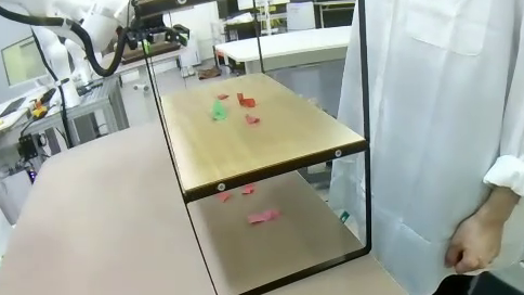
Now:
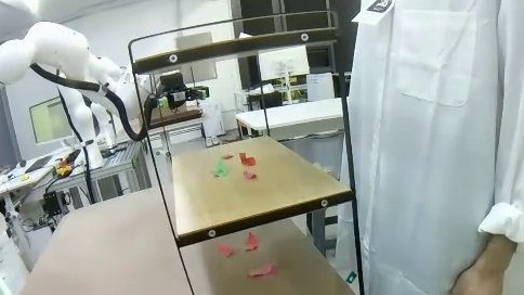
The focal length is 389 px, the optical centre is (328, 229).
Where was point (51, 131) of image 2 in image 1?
[24, 72]
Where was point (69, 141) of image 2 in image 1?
[43, 81]
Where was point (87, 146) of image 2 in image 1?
[62, 85]
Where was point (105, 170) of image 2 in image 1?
[81, 108]
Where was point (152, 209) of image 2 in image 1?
[138, 153]
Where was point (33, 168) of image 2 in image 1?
[6, 112]
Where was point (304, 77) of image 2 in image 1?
[284, 6]
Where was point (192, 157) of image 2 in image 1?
[183, 97]
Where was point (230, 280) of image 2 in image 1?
[228, 228]
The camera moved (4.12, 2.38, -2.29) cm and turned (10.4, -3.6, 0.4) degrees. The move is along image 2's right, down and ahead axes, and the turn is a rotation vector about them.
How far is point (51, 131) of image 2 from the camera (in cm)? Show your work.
Same point in image 1: (24, 72)
Lens distortion: too large to triangulate
Depth: about 260.8 cm
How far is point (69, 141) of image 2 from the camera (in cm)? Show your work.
Same point in image 1: (43, 81)
Lens distortion: too large to triangulate
Depth: about 268.7 cm
